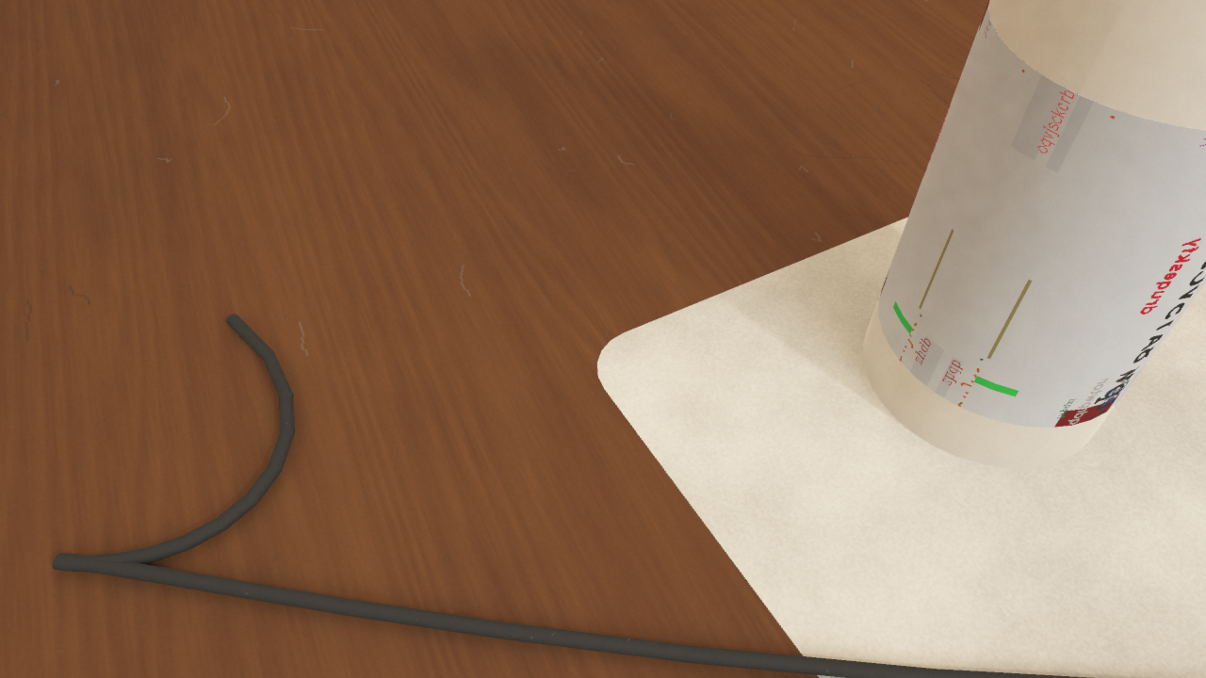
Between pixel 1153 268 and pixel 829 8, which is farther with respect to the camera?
pixel 829 8

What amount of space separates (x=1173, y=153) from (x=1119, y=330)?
0.040 m

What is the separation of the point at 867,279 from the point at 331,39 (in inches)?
7.79

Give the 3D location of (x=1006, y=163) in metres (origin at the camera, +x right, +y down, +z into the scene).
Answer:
(0.069, -0.030, 0.156)

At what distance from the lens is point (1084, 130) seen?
0.143 m

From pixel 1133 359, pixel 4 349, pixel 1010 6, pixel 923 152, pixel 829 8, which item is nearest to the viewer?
pixel 1010 6

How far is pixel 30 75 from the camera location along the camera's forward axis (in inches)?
11.35

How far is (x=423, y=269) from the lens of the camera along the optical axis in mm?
235

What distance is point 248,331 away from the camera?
0.214 meters

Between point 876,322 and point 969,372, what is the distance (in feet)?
0.098

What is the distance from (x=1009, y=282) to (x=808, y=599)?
71mm

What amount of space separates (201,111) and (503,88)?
9.3cm

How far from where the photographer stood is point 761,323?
0.744 ft

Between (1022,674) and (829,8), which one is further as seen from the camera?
(829,8)

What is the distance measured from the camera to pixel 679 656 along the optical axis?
0.165 metres

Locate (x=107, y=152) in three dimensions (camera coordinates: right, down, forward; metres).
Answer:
(-0.144, -0.054, 0.263)

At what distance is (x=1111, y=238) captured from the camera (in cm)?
15.2

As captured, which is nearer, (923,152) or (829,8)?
(923,152)

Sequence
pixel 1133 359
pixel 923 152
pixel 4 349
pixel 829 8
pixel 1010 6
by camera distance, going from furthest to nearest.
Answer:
pixel 829 8 → pixel 923 152 → pixel 4 349 → pixel 1133 359 → pixel 1010 6

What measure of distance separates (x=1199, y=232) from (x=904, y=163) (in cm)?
13.0

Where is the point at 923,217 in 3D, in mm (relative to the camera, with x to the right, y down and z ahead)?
(65, -25, 183)

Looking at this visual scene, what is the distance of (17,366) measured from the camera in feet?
0.683

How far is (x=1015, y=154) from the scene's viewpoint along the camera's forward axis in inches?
6.05
